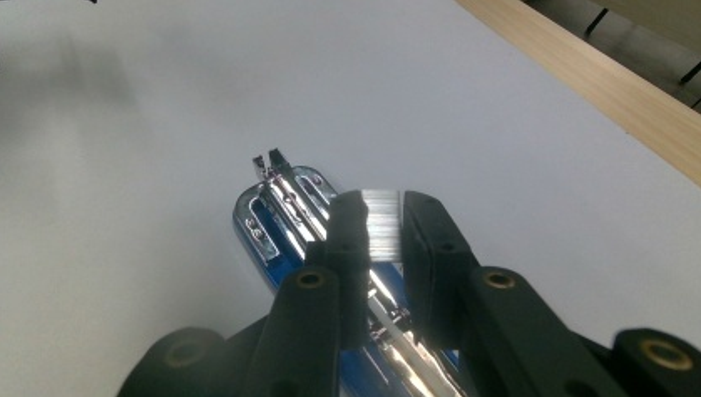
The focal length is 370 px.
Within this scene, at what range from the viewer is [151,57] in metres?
0.307

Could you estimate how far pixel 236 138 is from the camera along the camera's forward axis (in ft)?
0.823

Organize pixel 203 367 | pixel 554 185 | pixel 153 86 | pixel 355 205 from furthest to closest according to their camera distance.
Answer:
pixel 153 86, pixel 554 185, pixel 355 205, pixel 203 367

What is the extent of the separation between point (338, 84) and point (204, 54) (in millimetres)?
122

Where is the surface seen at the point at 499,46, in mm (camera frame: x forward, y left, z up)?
(320, -131, 134)

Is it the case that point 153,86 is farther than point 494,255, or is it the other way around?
point 153,86

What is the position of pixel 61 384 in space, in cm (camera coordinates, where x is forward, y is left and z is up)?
(16.0, 12.9, -8.3)

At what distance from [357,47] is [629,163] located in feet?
0.732

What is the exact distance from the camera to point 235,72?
295 mm

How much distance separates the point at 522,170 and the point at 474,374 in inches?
7.79

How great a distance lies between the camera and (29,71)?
0.294 meters

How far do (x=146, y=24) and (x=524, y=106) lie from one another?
343mm

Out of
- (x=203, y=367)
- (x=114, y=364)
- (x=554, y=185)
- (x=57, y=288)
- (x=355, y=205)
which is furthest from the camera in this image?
(x=554, y=185)

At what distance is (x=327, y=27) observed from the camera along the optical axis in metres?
0.335

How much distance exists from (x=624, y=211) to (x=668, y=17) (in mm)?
1269

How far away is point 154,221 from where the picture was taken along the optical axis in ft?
0.690

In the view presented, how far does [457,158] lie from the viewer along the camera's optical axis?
24.2 cm

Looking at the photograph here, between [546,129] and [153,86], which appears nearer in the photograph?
[546,129]

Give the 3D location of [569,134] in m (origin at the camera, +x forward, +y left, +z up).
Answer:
(0.256, -0.155, 0.045)

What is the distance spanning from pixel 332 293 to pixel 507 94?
26.7cm

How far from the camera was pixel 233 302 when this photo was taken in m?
0.183

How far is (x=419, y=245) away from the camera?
8.2cm
